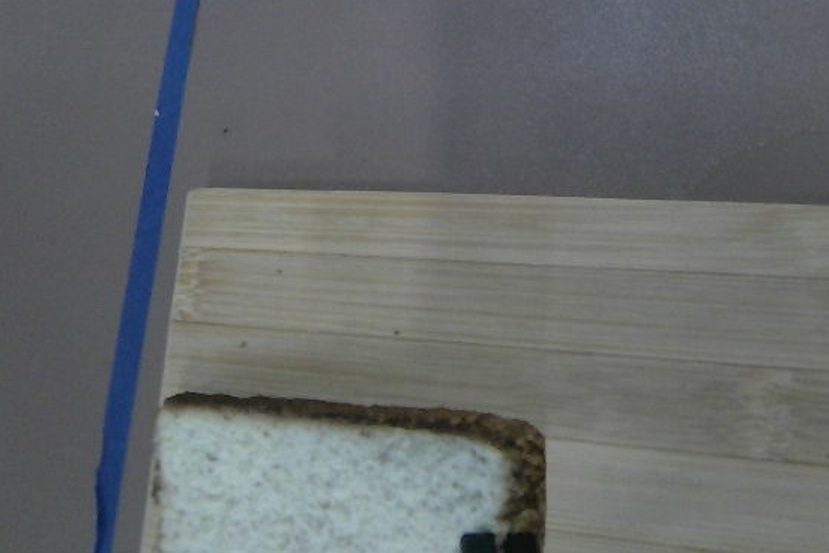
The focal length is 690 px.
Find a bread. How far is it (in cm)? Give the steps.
Location: (337, 483)
Edges: (153, 475), (545, 475)
Size in pixels = 545 - 153 = 392 px
Real size ~ 9.1 cm
Distance from the camera = focal length * real size / size in pixels = 690 * 9.1 / 392 = 16.0 cm
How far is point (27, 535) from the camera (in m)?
0.229
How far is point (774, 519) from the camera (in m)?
0.170
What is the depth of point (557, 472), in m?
0.183
